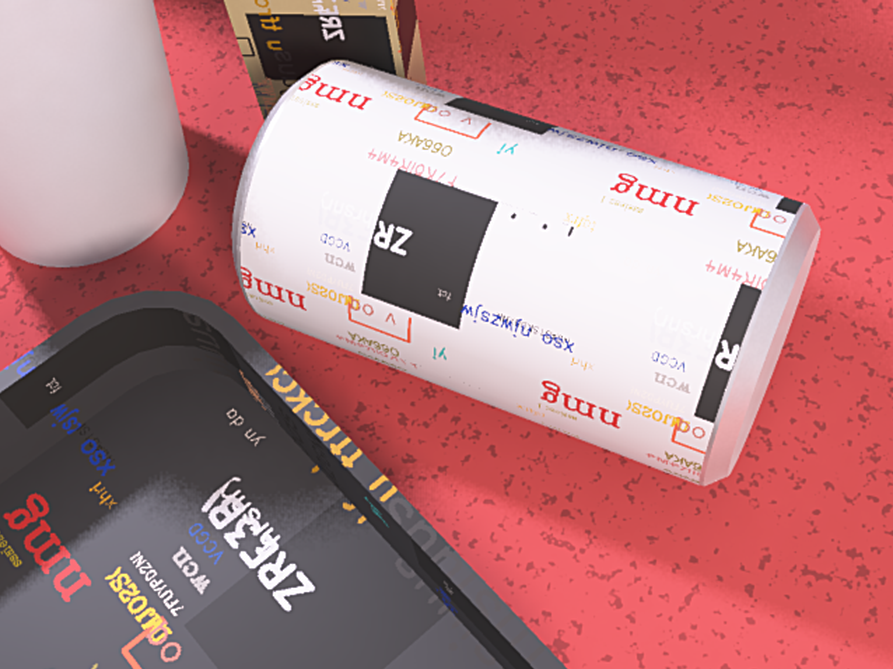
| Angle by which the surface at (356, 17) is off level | 90 degrees |
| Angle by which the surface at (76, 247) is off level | 83 degrees |
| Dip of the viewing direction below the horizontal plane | 58 degrees |
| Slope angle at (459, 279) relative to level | 45 degrees |
